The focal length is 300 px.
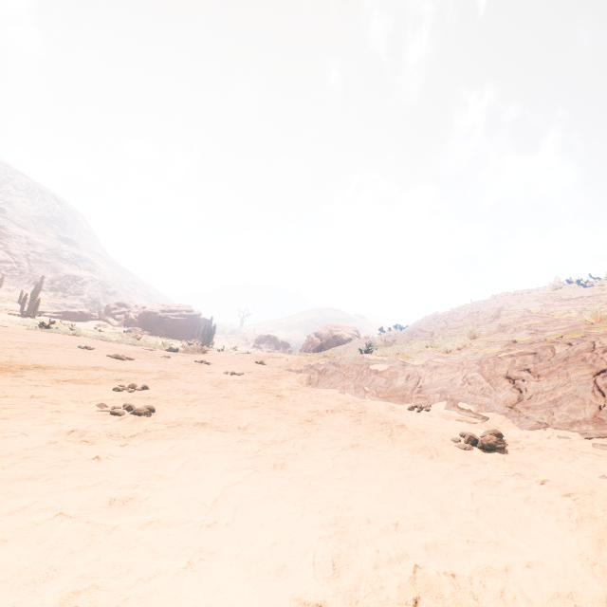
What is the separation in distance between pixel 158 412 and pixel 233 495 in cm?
233

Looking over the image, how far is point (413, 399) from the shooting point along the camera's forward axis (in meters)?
6.67

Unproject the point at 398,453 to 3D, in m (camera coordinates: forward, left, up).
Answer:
(3.72, -1.17, -1.84)

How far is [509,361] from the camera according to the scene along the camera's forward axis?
6.25m

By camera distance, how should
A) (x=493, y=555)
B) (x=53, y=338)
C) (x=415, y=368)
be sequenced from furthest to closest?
1. (x=53, y=338)
2. (x=415, y=368)
3. (x=493, y=555)

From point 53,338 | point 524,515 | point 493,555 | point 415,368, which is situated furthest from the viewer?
point 53,338

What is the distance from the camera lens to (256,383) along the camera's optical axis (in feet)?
25.7

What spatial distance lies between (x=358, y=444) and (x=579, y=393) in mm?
3616

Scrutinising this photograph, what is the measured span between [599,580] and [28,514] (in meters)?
3.32

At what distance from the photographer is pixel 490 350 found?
750 centimetres

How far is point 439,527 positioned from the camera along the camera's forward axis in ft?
7.28

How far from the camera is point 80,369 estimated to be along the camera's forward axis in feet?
19.8

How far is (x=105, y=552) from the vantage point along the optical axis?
1.43 m

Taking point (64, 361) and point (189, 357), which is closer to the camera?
point (64, 361)

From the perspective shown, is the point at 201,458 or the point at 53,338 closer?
the point at 201,458

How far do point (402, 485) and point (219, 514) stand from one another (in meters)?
1.76

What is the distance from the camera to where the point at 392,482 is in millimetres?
2889

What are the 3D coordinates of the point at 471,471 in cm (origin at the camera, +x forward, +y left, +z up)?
(328, -182, -182)

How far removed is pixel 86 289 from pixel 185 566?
77.5m

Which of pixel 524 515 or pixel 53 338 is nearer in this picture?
pixel 524 515

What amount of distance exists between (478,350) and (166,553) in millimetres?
8315

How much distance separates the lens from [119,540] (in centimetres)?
150

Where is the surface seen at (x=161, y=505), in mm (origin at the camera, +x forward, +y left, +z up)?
(1894, 885, -1257)
